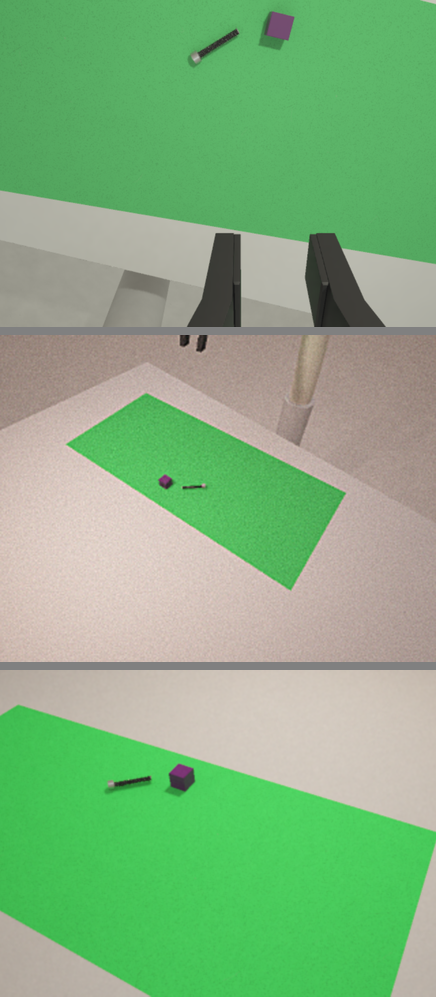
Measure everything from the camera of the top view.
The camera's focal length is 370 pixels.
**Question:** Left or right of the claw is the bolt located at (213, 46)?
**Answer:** Left

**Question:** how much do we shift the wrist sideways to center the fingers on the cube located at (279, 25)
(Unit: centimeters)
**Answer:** 2.5 cm to the right

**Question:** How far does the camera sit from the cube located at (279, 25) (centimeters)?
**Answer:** 35.4 cm

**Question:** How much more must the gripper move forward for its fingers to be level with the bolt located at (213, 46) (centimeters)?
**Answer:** 29.0 cm

